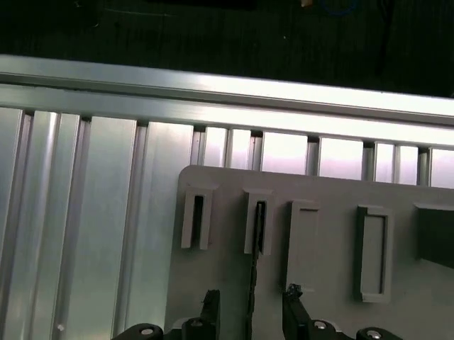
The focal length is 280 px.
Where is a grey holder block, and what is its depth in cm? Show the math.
Position in the image: (376, 219)
Opposite edges: (372, 302), (376, 207)
Size in pixels = √((376 − 372)² + (302 − 207)²) = 95 px
Actual size ≈ 5.9 cm
Depth = focal length × actual size / size in pixels = 280 × 5.9 / 95 = 17.4 cm
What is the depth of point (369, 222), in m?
0.177
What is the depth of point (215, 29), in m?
1.005
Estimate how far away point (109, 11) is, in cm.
99.6
